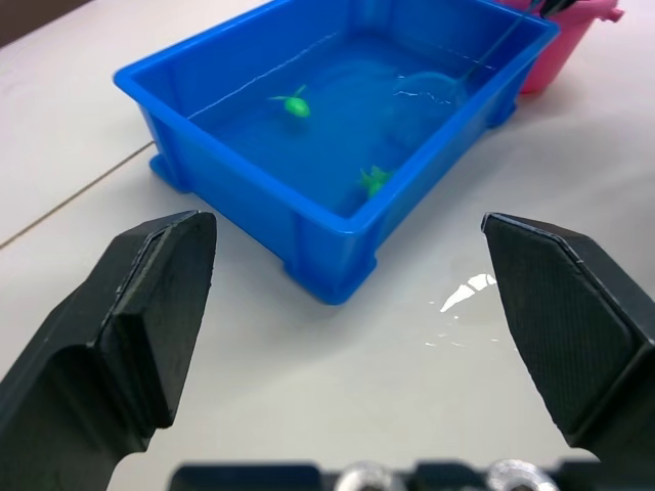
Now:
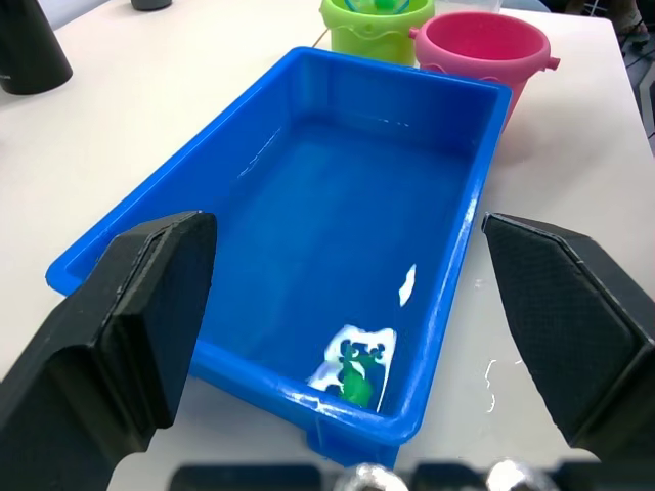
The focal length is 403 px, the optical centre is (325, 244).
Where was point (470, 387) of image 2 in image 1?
[441, 294]
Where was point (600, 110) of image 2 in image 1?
out of view
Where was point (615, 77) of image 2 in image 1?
out of view
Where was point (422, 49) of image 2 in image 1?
out of view
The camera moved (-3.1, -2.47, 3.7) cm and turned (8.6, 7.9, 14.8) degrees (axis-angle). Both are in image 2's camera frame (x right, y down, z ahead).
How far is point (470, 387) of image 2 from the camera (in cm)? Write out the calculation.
Same point in image 1: (441, 294)
Lens distortion: small
With the camera's turn undone = (441, 294) rotated by (-8.6, -7.9, -14.8) degrees = (402, 329)
Parallax in x = 402 - 470 = -68 px
Pixels from centre = 402 - 325 = 77 px
Depth = (focal length * move right - pixels from centre * move ahead) / parallax = (403 * (-3.1) - 77 * 3.7) / (-68) = (-1249.3 - 284.9) / (-68) = -1534.2 / (-68) = 22.6 cm
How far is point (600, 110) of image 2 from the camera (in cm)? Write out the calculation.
Same point in image 1: out of view, so can't triangulate
Depth by eye ≈ 43.6 cm
